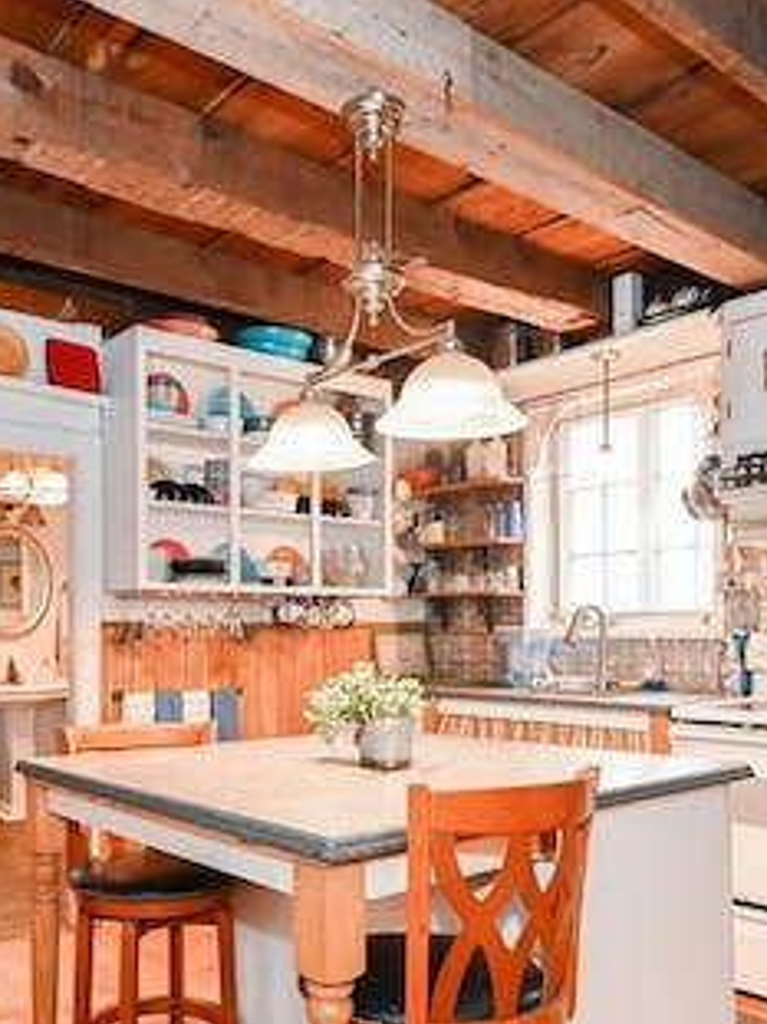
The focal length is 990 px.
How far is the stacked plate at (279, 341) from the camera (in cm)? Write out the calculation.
Endpoints: (235, 332), (315, 349)
Physical size ≈ 36.2 cm
Size in pixels = √((315 − 235)² + (349 − 332)²) = 82 px
Depth = focal length × physical size ÷ size in pixels = 990 × 36.2 ÷ 82 = 437.0 cm
